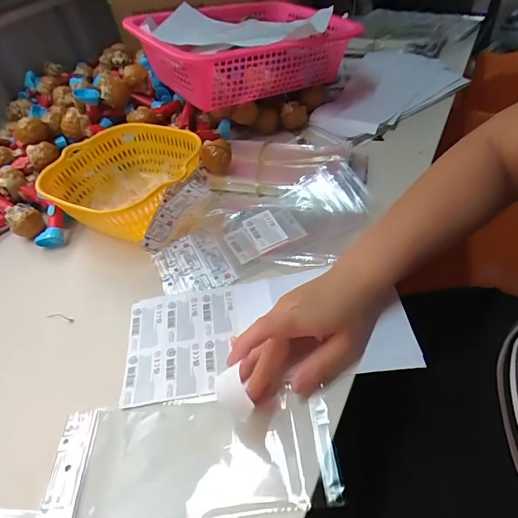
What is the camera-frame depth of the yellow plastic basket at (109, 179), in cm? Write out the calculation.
Edges: (171, 127), (93, 229)
Physical size parallel to the image plane ≈ 18.7 cm
Size in pixels = √((171 − 93)² + (229 − 127)²) = 128 px
Focal length ≈ 370 px
Depth = focal length × physical size ÷ size in pixels = 370 × 18.7 ÷ 128 = 54.1 cm
